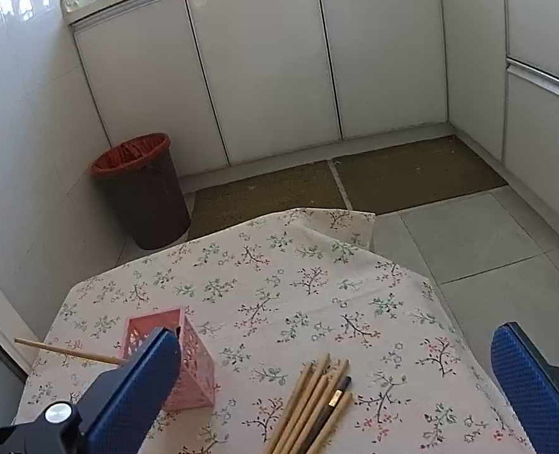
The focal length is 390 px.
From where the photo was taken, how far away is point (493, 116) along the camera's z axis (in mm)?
937

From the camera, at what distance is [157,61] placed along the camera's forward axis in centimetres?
111.0

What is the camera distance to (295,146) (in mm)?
1319

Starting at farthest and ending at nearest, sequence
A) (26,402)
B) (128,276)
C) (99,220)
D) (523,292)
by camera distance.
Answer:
1. (99,220)
2. (523,292)
3. (128,276)
4. (26,402)

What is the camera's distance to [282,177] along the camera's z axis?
1.341 m

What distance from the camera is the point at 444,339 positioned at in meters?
0.403

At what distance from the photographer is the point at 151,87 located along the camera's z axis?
3.797ft

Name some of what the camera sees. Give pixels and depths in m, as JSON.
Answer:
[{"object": "brown bin", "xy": [141, 188], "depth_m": 1.057}, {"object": "pink perforated holder", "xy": [189, 361], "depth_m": 0.381}]

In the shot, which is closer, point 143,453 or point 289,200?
point 143,453

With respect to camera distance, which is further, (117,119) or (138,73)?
(117,119)

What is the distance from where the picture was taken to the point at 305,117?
125.7 cm

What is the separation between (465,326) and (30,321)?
915 mm

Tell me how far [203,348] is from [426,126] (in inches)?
46.09

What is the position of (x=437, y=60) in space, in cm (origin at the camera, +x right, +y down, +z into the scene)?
(51.7, -56.7, 113.8)

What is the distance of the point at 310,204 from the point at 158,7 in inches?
30.85

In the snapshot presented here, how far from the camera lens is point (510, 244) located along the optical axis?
2.729 feet

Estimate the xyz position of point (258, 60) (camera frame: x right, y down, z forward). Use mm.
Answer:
(-79, -515, 1133)

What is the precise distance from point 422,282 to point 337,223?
223 mm
